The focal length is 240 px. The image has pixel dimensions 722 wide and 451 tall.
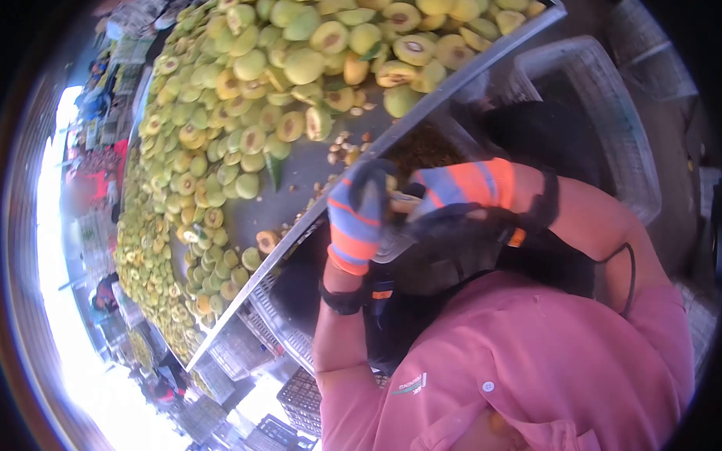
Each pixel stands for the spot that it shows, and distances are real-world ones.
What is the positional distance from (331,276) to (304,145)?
26.9 cm

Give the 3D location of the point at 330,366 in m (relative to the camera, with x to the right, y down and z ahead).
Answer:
(-0.050, 0.225, 0.327)

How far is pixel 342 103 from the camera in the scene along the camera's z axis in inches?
14.07

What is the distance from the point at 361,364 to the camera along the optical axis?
34.6cm

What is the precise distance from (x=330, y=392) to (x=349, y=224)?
0.820 feet

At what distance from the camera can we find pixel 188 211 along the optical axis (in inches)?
21.47

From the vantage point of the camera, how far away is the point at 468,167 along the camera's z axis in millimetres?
232

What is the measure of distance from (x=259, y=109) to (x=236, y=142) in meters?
0.087

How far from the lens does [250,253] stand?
51.5 cm

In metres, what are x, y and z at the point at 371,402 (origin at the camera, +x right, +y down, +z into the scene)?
(0.012, 0.231, 0.246)

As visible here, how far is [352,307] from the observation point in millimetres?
313

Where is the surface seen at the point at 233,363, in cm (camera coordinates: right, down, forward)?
(-85.7, 89.5, 119.7)

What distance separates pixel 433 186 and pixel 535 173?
0.121m

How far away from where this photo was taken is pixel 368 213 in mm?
253

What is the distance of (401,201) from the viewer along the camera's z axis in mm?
266

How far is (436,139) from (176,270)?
118.6 centimetres

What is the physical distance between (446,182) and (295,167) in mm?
317

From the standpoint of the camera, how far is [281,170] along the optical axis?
0.459m
